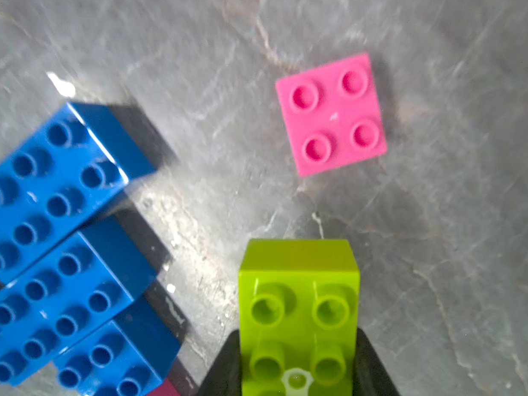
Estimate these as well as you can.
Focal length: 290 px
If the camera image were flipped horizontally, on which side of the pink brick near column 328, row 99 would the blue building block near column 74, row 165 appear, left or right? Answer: Right.
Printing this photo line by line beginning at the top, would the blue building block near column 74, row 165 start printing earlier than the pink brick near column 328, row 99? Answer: No.
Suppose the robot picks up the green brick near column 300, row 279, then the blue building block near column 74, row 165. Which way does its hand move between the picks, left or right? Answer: Left.
